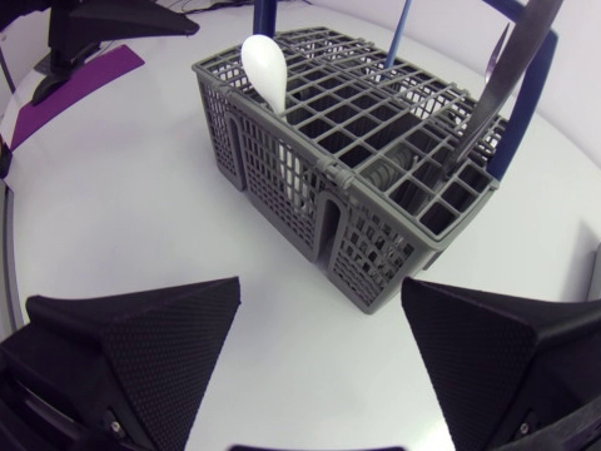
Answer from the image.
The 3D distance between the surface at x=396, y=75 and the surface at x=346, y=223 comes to 127 mm.
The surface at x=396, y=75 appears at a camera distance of 186 mm.
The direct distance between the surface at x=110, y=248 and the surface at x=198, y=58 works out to 402 mm.
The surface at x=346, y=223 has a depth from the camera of 151 mm.
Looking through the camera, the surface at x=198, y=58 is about 450 mm away.
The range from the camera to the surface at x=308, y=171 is 153 mm.
